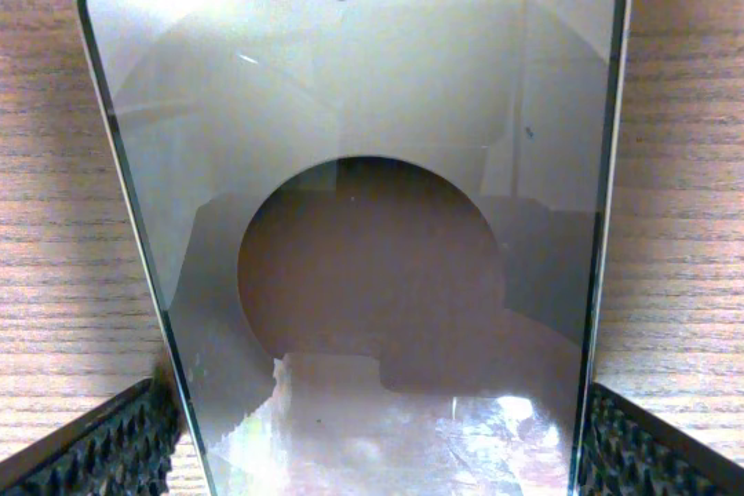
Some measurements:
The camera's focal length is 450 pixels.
Before approaching the phone near (363, 143), the arm must first move 0 cm left and 6 cm up.
